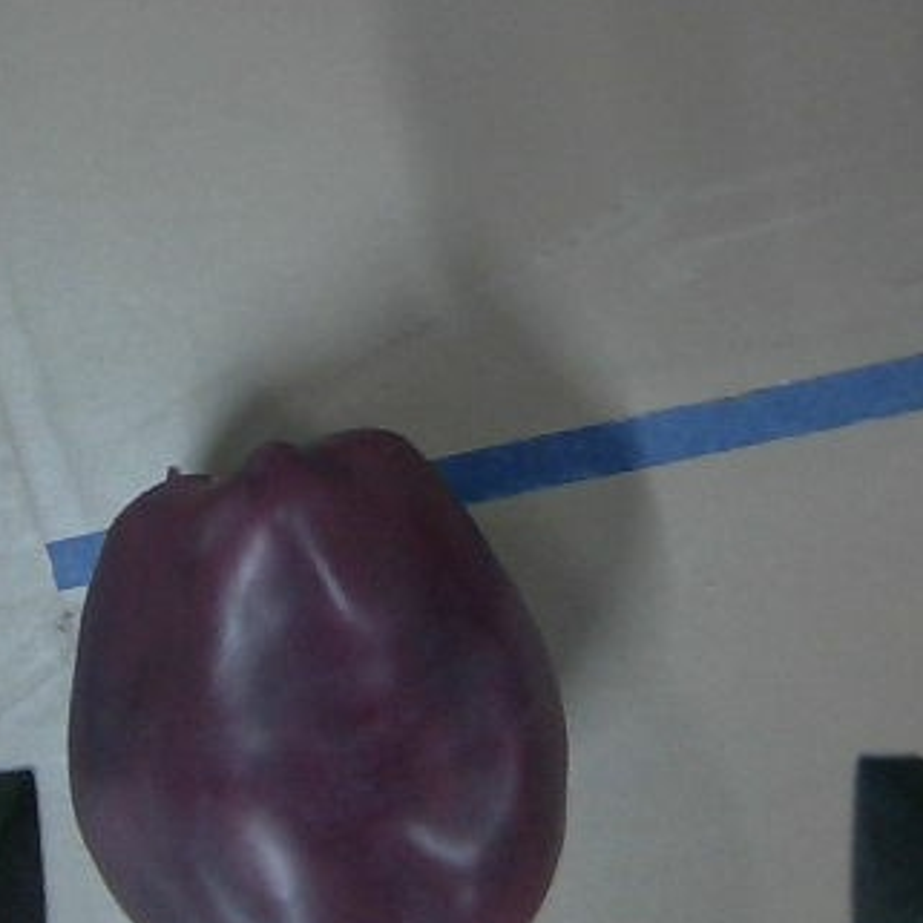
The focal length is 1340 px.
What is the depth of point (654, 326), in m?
0.23
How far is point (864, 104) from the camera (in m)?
0.23
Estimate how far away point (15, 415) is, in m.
0.25
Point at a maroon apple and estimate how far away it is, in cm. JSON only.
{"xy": [317, 711], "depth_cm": 19.9}
